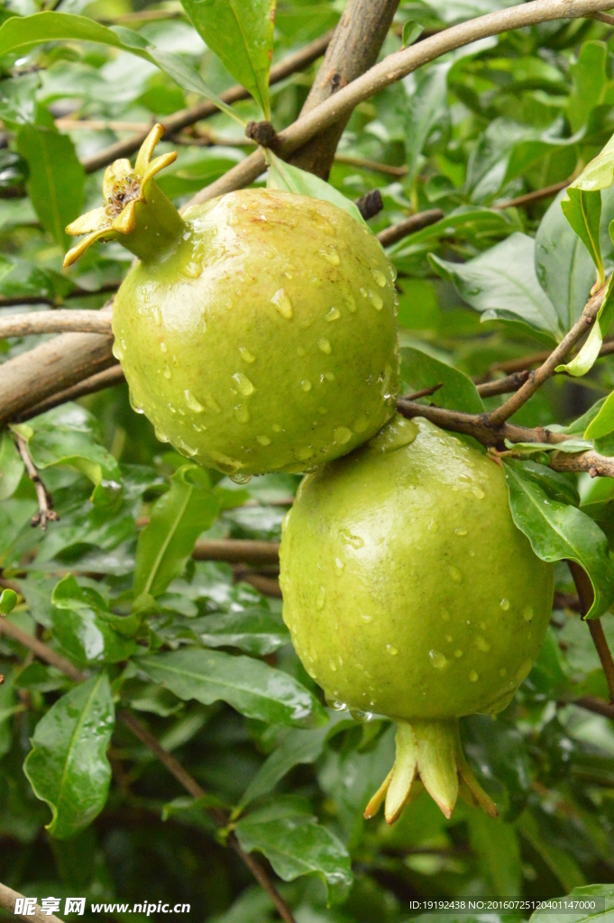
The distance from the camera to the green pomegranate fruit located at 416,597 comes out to 313 mm.
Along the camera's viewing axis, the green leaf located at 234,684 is 390 mm out.
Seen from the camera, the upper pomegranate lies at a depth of 298 mm.
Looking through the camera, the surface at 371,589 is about 316 mm away.
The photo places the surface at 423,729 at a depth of 338 mm.
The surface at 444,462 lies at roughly 329 mm from the camera.
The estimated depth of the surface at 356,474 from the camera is 331 mm.
